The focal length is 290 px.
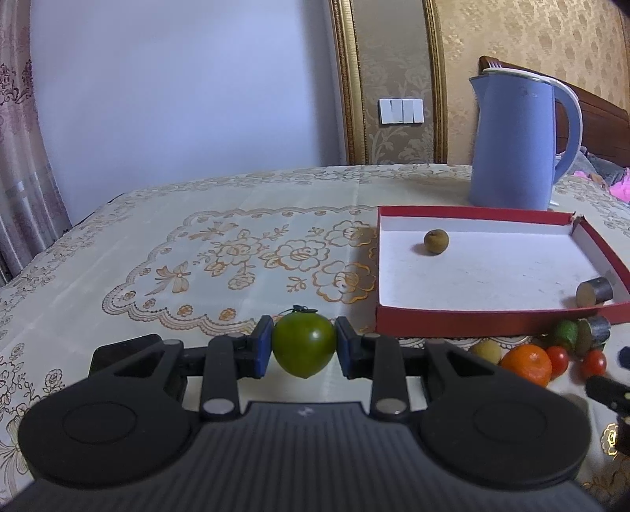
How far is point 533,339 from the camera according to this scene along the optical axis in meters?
0.19

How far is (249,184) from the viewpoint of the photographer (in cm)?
62.0

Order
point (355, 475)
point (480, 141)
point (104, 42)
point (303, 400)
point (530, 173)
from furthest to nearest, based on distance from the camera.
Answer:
1. point (104, 42)
2. point (480, 141)
3. point (530, 173)
4. point (303, 400)
5. point (355, 475)

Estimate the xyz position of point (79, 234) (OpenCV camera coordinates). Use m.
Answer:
(-0.523, -0.035, 0.531)

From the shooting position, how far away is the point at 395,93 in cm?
88.7

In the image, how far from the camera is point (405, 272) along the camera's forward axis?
11.63 inches

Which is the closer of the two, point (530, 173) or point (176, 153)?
point (530, 173)

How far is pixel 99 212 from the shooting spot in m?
0.66

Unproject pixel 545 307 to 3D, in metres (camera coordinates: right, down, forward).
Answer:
(0.238, 0.057, 0.213)

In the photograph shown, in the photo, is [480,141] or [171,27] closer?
[480,141]

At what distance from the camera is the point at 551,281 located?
0.24m

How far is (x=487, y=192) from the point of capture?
15.34 inches

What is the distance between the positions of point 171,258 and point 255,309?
7.10 inches

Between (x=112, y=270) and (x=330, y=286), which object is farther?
(x=112, y=270)

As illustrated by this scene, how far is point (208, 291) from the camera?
1.015 ft

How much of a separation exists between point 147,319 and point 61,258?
1.190ft

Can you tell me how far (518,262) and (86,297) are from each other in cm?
55.4

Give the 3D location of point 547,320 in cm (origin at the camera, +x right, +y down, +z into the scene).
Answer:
(20.0, 5.8, 17.6)

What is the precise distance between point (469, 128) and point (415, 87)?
32.7 cm

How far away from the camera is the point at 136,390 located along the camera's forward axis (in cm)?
6.0

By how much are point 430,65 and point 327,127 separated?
46.3 cm

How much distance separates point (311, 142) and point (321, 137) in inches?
1.70

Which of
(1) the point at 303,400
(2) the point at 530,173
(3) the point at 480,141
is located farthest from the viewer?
(3) the point at 480,141
